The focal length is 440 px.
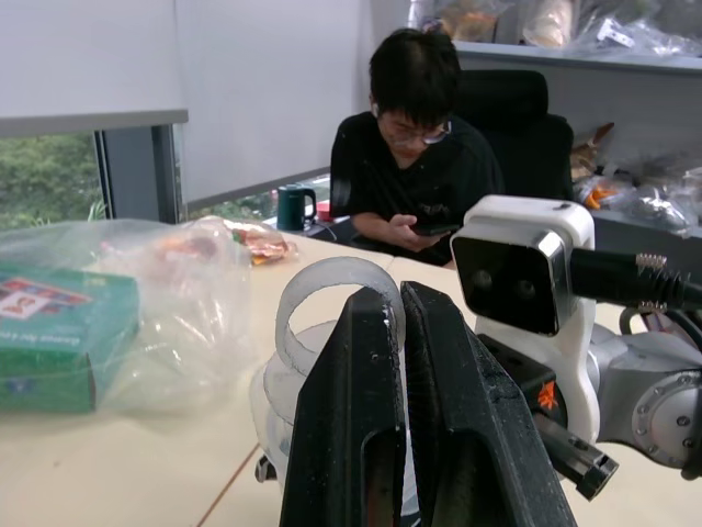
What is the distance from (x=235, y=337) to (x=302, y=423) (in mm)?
425

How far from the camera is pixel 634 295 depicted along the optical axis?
0.444 feet

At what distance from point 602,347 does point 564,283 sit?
0.301 ft

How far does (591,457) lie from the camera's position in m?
0.131

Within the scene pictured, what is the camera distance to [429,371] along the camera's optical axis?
0.067 m

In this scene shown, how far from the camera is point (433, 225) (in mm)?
1002

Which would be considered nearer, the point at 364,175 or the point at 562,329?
the point at 562,329

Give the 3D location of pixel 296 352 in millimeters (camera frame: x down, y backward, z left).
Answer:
(21, -105, 13)

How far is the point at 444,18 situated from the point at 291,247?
1.254m

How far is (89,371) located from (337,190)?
83.5 centimetres

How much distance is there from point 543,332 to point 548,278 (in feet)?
0.081

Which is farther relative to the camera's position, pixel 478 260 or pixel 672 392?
pixel 672 392

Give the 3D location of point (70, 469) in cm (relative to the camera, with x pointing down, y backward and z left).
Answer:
(14.8, -31.0, 20.1)

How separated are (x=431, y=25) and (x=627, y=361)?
161.2 centimetres

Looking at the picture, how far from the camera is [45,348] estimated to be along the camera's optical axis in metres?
0.330

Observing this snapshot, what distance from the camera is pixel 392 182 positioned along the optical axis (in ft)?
3.485

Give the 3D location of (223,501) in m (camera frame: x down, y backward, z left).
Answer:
(0.165, -0.301, 0.088)

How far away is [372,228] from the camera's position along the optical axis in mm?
1070

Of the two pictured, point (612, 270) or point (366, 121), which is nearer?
point (612, 270)

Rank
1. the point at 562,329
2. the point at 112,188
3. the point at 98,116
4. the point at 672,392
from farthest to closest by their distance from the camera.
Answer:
1. the point at 112,188
2. the point at 98,116
3. the point at 672,392
4. the point at 562,329

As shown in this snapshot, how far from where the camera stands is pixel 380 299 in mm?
85

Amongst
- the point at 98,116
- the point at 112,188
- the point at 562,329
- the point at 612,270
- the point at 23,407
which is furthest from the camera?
the point at 112,188

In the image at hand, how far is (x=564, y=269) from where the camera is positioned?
148 mm
